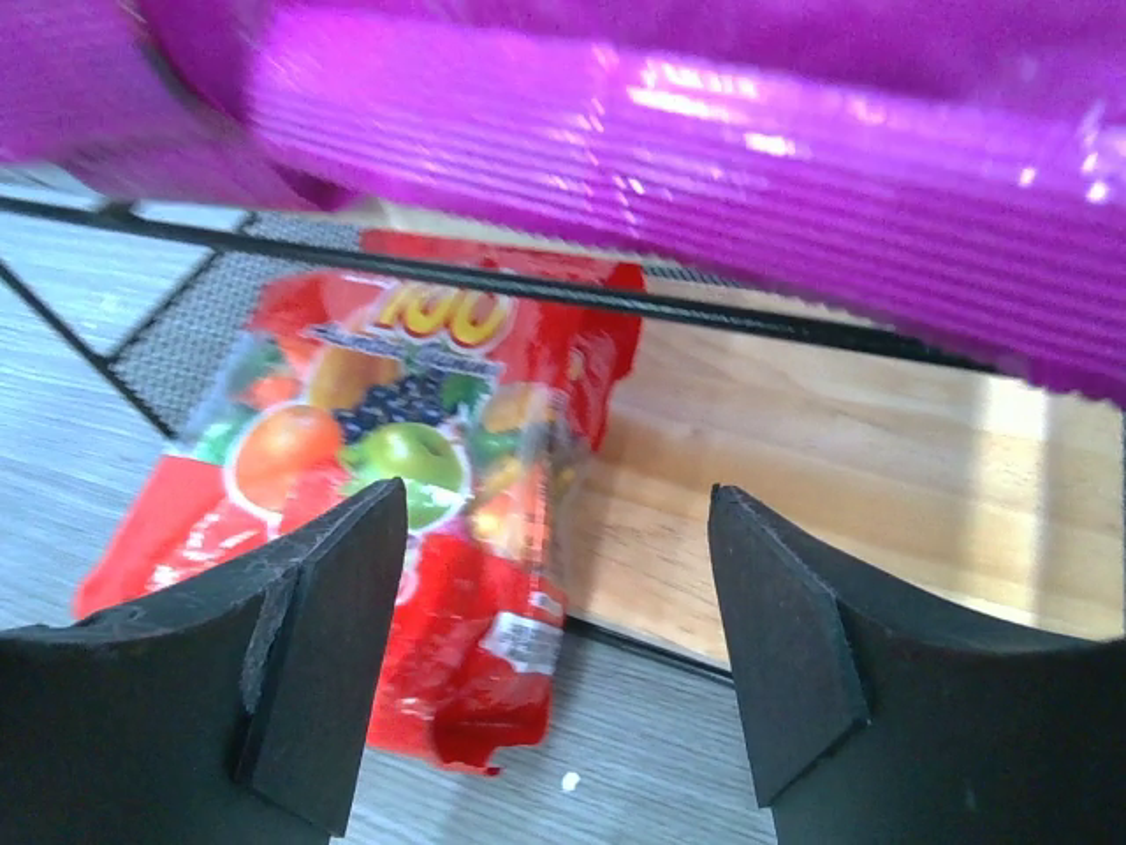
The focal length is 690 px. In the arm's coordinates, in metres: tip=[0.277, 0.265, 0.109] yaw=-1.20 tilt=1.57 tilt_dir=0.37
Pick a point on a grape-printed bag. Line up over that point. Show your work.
Grape-printed bag: at (358, 379)
Going straight down, the gripper lands at: (552, 504)
Offset right in the picture: about -0.068 m
Offset up in the picture: about 0.068 m
Picture right, in the arm's axes = (cos(yaw), sin(yaw)) = (cos(-1.20), sin(-1.20)) = (0.362, -0.932)
Picture up, in the arm's axes = (-sin(yaw), cos(yaw)) = (0.932, 0.362)
Move = offset right * picture right + offset up * picture up = -0.068 * (0.362, -0.932) + 0.068 * (0.932, 0.362) = (0.039, 0.088) m
Target = tip + move = (0.277, 0.265) + (0.039, 0.088) = (0.316, 0.353) m
Distance to move = sqrt(0.039^2 + 0.088^2) = 0.096 m
Lined up to begin with (within 0.02 m)? 0.096 >= 0.02, so no
